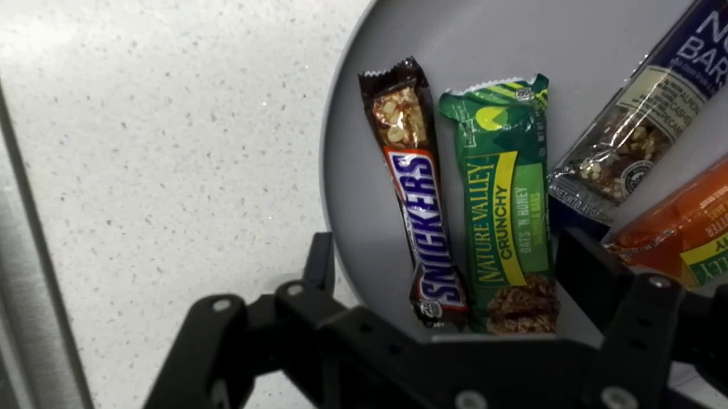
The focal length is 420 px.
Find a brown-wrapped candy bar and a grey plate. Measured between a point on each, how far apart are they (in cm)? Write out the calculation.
Brown-wrapped candy bar: pixel (395, 88), depth ≈ 19.8 cm
Grey plate: pixel (476, 40), depth ≈ 20.9 cm
Gap across the image ≈ 5.0 cm
Depth gap = 20.9 - 19.8 = 1.1 cm
Distance = sqrt(gap across the image^2 + depth gap^2) = sqrt(5.0^2 + 1.1^2) = 5.1 cm
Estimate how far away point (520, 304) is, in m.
0.194
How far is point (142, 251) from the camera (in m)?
0.233
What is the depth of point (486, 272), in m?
0.199
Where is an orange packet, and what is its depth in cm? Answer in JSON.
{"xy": [671, 243], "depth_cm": 20.2}
